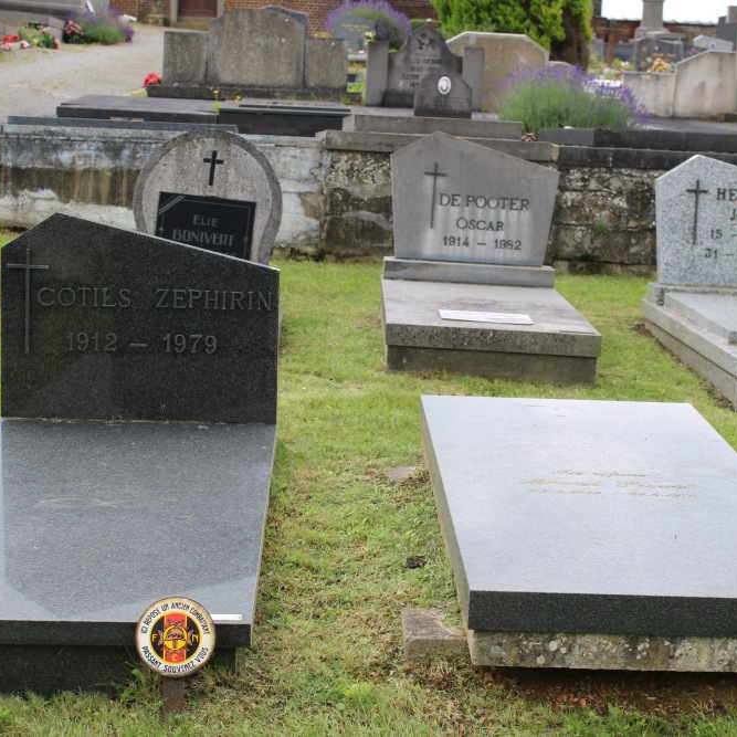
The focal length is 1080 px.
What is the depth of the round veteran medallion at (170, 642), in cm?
261.7
